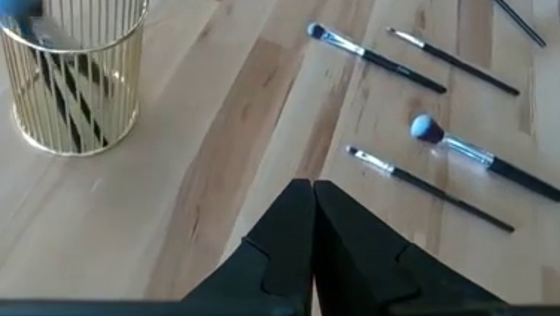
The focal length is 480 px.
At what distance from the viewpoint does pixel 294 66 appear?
409mm

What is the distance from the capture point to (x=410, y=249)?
7.4cm

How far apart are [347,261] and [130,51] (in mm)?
221

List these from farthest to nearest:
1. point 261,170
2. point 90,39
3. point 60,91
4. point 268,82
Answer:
1. point 268,82
2. point 261,170
3. point 90,39
4. point 60,91

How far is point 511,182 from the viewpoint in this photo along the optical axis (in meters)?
0.412

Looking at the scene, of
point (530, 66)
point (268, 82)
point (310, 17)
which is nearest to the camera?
point (268, 82)

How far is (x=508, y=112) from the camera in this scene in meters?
0.456

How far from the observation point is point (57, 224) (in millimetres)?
290

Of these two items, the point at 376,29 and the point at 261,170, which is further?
the point at 376,29

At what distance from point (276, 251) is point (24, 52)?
8.56 inches

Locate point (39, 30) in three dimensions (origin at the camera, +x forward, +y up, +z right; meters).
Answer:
(0.242, 0.065, -0.124)

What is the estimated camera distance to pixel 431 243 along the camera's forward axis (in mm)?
359

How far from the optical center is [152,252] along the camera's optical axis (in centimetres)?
29.8

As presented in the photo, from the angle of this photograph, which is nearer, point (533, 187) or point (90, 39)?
point (90, 39)

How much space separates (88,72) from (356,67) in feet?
0.812

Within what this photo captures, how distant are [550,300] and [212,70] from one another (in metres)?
0.308

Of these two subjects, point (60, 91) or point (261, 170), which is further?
point (261, 170)

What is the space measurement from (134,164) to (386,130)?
0.203 m

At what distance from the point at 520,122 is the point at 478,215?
127mm

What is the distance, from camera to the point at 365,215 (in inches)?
3.44

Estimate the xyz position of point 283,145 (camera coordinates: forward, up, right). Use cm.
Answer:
(36.6, 1.0, 0.3)

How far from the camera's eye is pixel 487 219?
38.2 centimetres

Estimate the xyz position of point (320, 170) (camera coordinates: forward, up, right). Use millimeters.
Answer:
(363, -9, 30)
